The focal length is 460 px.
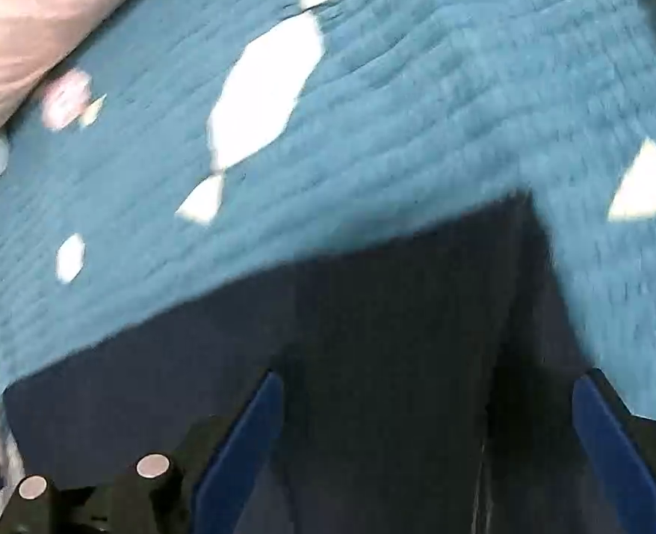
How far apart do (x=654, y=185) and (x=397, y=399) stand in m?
0.148

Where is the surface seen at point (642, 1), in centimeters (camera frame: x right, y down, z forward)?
(14.6, -13.3, 15.9)

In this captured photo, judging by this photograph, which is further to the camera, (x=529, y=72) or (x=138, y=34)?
(x=138, y=34)

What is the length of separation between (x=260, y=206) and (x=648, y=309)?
206 mm

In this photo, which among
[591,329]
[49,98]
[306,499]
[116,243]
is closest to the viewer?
[591,329]

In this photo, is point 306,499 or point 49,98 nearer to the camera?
point 306,499

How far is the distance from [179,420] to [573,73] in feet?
0.950

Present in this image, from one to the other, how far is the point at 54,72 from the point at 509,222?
0.520 metres

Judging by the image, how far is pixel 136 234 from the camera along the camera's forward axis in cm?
31.3

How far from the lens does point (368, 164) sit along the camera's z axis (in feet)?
0.753

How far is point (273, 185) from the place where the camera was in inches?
10.10

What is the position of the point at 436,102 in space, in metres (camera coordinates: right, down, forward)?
(0.052, -0.082, 0.214)

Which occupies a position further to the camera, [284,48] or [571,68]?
[284,48]

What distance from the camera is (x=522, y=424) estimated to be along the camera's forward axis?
17.2cm

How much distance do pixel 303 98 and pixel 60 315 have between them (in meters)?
0.279

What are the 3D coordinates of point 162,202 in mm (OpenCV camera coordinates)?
(-116, -43, 303)

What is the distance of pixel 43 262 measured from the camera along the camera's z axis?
385 mm

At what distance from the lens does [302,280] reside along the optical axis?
230mm

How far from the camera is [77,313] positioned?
13.29 inches

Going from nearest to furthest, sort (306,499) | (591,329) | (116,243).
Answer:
(591,329), (306,499), (116,243)

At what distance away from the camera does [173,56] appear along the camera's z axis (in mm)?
322

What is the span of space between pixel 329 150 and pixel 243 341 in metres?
0.112

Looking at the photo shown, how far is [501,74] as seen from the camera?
0.198 metres
